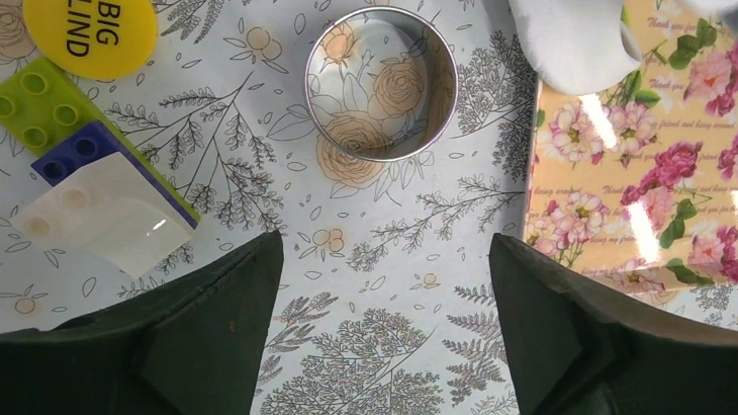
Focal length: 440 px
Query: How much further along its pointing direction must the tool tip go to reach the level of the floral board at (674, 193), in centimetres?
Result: Still 10.4 cm.
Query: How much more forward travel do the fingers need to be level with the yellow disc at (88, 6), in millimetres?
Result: Around 97 mm forward.
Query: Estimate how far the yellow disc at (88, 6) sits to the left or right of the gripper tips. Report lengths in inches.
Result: Close to 5.1 in left.
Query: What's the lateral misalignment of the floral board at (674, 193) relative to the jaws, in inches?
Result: For the floral board at (674, 193): 7.6 in right.
